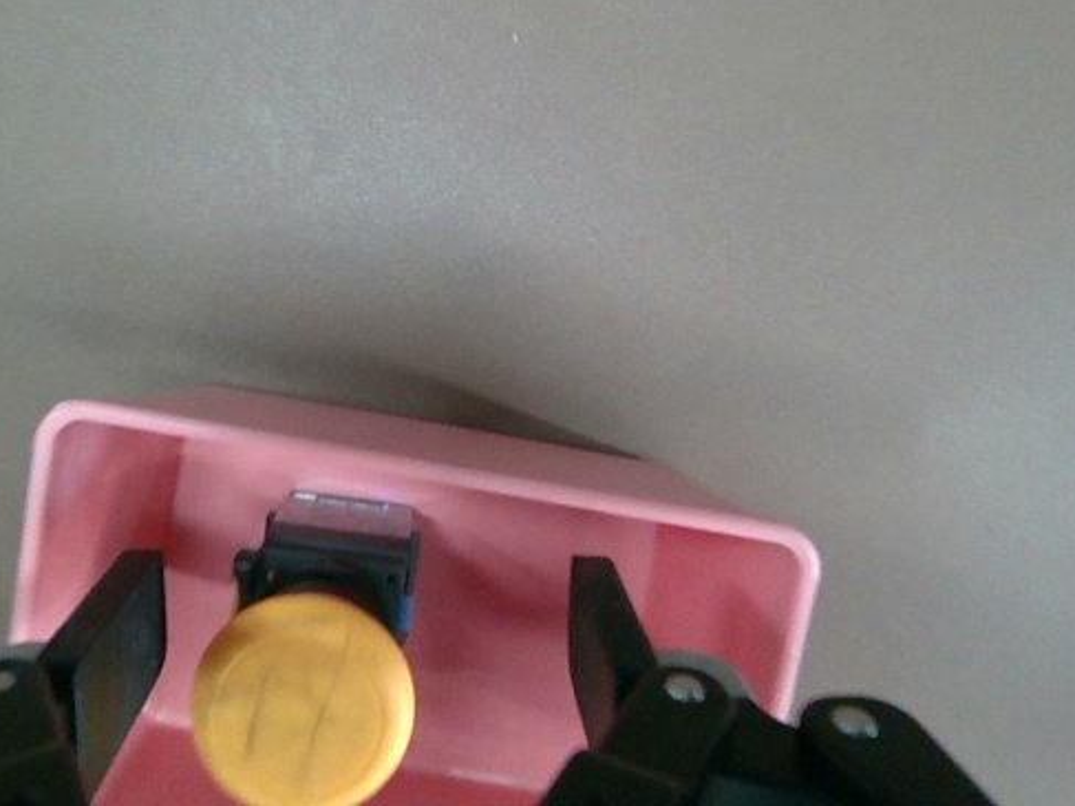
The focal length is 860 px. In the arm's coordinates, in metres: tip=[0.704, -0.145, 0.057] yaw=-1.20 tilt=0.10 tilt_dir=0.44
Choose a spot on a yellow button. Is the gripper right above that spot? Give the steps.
Yellow button: pixel (303, 701)
Going straight down, the gripper lands at: (373, 590)
Error right in the image ≈ -0.010 m
Error up in the image ≈ -0.010 m
Image right, in the arm's axes = (cos(yaw), sin(yaw)) = (cos(-1.20), sin(-1.20)) = (0.362, -0.932)
Image up, in the arm's axes = (-sin(yaw), cos(yaw)) = (0.932, 0.362)
Move = error right × image right + error up × image up = -0.010 × (0.362, -0.932) + (-0.010) × (0.932, 0.362) = (-0.013, 0.006) m
New position = tip + move = (0.704, -0.145) + (-0.013, 0.006) = (0.691, -0.139) m
Length of the move = √((-0.013)² + 0.006²) = 0.014 m
Lined up (within 0.02 m)? 0.014 < 0.02, so yes
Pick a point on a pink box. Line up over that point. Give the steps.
Pink box: pixel (424, 462)
Going straight down, the gripper lands at: (373, 590)
Error right in the image ≈ 0.011 m
Error up in the image ≈ 0.027 m
Image right, in the arm's axes = (cos(yaw), sin(yaw)) = (cos(-1.20), sin(-1.20)) = (0.362, -0.932)
Image up, in the arm's axes = (-sin(yaw), cos(yaw)) = (0.932, 0.362)
Move = error right × image right + error up × image up = 0.011 × (0.362, -0.932) + 0.027 × (0.932, 0.362) = (0.029, 0.000) m
New position = tip + move = (0.704, -0.145) + (0.029, 0.000) = (0.733, -0.145) m
Length of the move = √(0.029² + 0.000²) = 0.029 m
Lined up before moving (within 0.02 m)? 0.029 ≥ 0.02, so no
